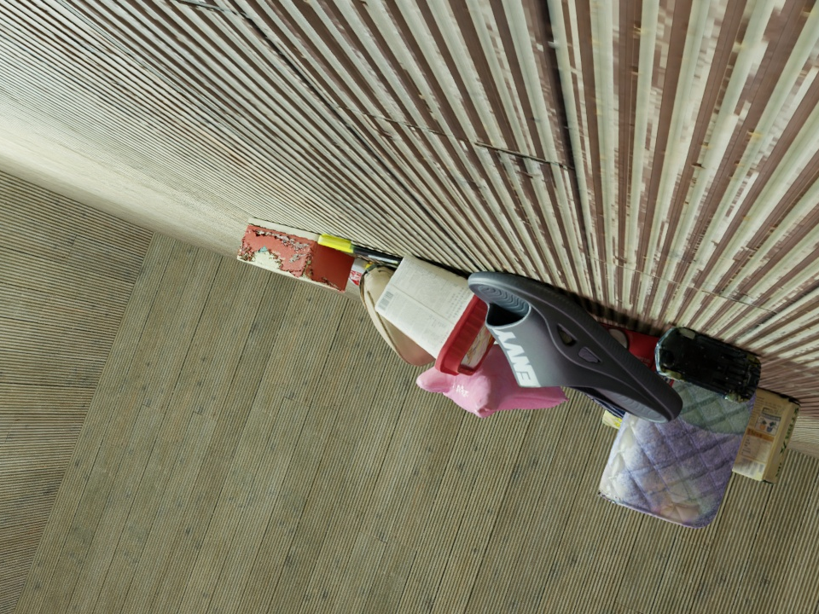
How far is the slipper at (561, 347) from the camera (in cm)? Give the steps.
Edges: (484, 271), (657, 422)
True span parallel to the image plane ≈ 23.6 cm
Span in pixels = √((657 - 484)² + (422 - 271)²) = 230 px
Focal length ≈ 780 px
Depth = focal length · true span / span in pixels = 780 · 23.6 / 230 = 80.0 cm
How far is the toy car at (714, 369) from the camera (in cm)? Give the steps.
Edges: (656, 344), (759, 380)
True span parallel to the image plane ≈ 10.2 cm
Span in pixels = √((759 - 656)² + (380 - 344)²) = 109 px
Depth = focal length · true span / span in pixels = 780 · 10.2 / 109 = 73.0 cm
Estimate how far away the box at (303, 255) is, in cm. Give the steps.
Edges: (242, 237), (351, 270)
True span parallel to the image plane ≈ 16.0 cm
Span in pixels = √((351 - 242)² + (270 - 237)²) = 114 px
Depth = focal length · true span / span in pixels = 780 · 16.0 / 114 = 109.5 cm
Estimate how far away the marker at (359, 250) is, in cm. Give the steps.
Edges: (318, 237), (399, 263)
True span parallel to the image plane ≈ 10.6 cm
Span in pixels = √((399 - 318)² + (263 - 237)²) = 85 px
Depth = focal length · true span / span in pixels = 780 · 10.6 / 85 = 97.3 cm
